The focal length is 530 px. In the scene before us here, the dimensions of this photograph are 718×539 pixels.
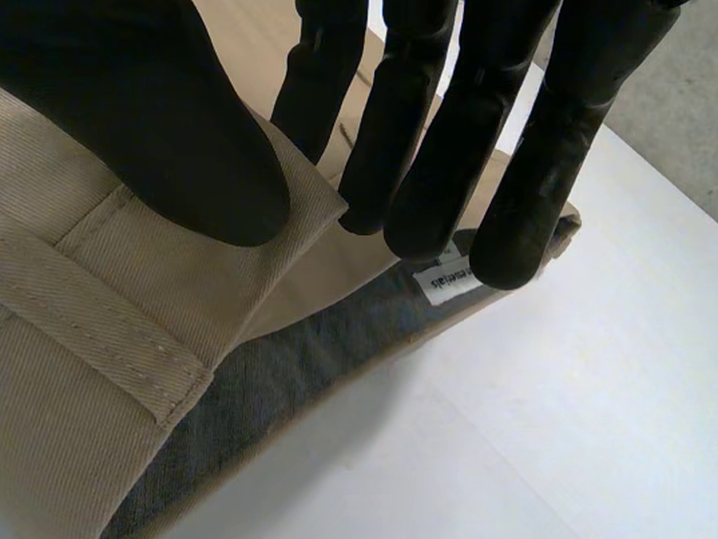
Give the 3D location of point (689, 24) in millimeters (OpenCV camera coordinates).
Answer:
(344, -256, 558)

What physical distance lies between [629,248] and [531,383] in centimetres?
22.0

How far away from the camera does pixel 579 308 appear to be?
300 mm

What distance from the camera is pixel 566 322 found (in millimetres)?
283

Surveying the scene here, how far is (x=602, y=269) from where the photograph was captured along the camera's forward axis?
35.1 cm

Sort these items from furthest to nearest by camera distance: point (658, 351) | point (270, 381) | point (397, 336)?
point (658, 351) > point (397, 336) > point (270, 381)

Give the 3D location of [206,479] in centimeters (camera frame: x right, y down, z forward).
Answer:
(-4.1, 5.6, 13.8)

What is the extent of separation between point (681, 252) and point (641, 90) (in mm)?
236

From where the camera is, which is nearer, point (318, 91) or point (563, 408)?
point (318, 91)

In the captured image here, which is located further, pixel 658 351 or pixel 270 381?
pixel 658 351

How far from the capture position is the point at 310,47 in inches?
5.73

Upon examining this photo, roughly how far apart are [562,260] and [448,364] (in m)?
0.151

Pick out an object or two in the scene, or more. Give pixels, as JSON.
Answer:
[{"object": "waistband", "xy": [39, 359]}, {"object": "small white tag", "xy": [453, 284]}]

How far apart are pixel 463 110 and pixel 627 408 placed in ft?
0.669

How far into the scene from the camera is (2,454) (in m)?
0.088

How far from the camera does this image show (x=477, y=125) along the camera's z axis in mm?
125

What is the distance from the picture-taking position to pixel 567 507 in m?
0.199

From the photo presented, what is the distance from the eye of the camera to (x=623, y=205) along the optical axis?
0.466 metres
